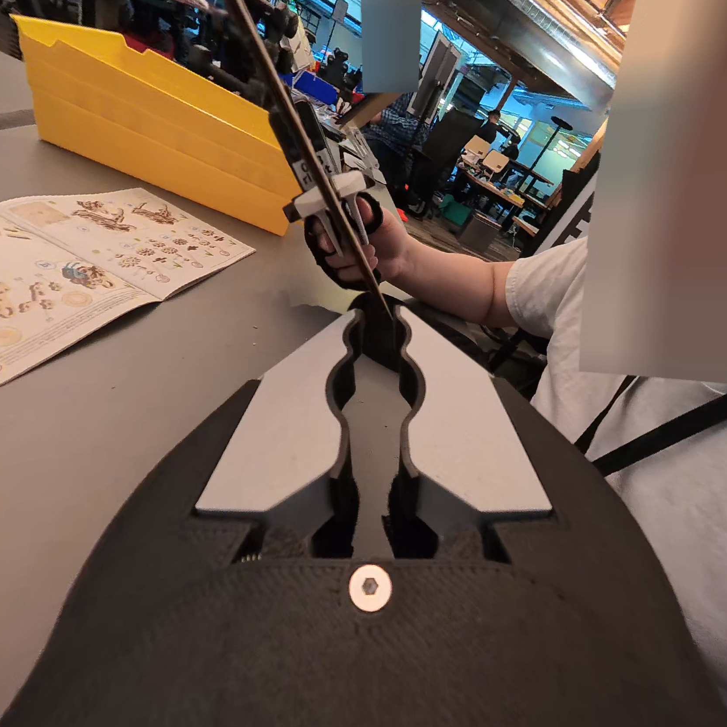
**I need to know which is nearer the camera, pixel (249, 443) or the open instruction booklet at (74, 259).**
pixel (249, 443)

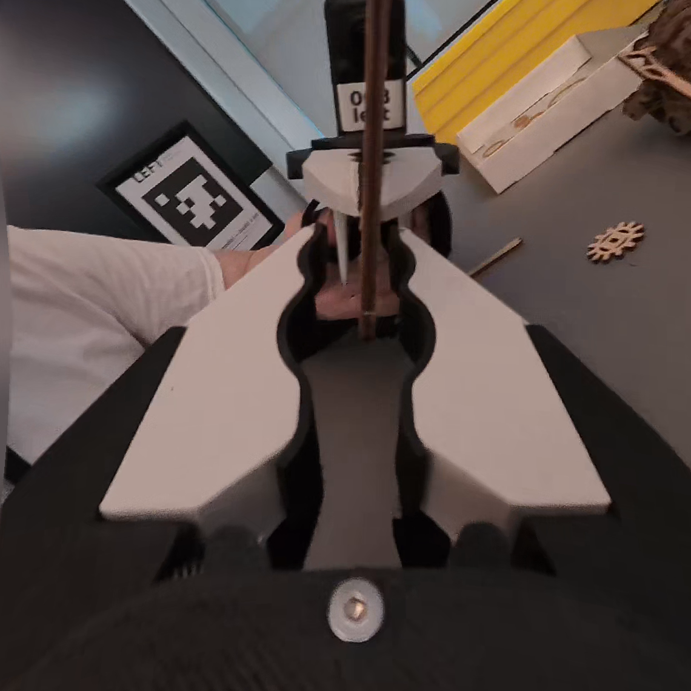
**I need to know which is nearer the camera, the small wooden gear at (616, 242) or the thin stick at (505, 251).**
the small wooden gear

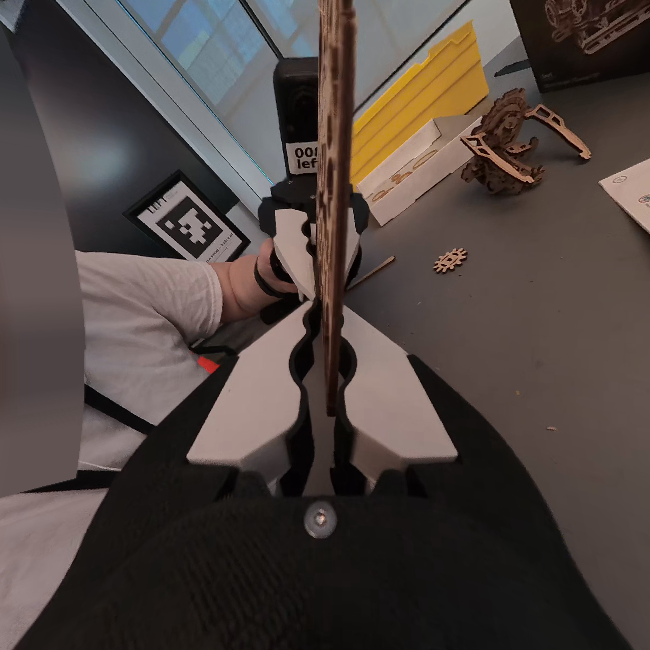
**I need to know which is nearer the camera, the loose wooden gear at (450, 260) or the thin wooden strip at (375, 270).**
the loose wooden gear

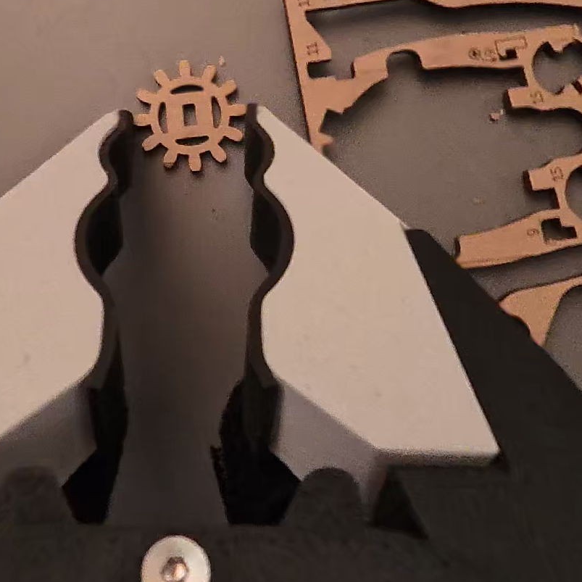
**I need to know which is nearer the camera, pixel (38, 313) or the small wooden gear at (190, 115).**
pixel (38, 313)

